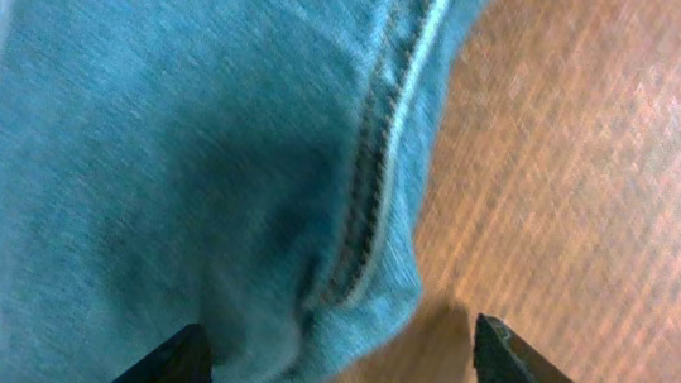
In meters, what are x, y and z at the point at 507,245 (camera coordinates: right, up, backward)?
(0.042, -0.014, -0.105)

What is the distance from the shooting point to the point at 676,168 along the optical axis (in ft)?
0.301

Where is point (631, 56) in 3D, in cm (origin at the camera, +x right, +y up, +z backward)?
(6.6, 3.1, -9.5)

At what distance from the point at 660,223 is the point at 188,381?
10.7cm

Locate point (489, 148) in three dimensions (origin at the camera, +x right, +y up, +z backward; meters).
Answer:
(0.038, 0.011, -0.107)

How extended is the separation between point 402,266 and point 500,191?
0.105 feet

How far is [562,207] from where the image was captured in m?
0.100

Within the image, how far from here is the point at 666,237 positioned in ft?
0.303

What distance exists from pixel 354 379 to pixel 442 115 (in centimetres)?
8.1

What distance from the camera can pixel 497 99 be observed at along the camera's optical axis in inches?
4.19

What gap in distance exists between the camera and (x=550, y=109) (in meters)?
0.102

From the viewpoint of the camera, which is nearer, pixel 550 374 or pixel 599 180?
pixel 550 374

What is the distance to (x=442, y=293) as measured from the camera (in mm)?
112

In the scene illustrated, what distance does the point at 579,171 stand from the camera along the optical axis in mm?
99

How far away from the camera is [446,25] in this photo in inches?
4.19

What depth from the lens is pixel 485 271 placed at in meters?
0.107

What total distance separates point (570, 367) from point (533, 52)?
7.7 cm

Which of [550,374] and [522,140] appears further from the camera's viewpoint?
[522,140]

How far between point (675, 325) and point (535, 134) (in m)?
0.051

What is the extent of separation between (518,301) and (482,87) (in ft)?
0.181

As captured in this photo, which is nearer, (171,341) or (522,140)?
(171,341)
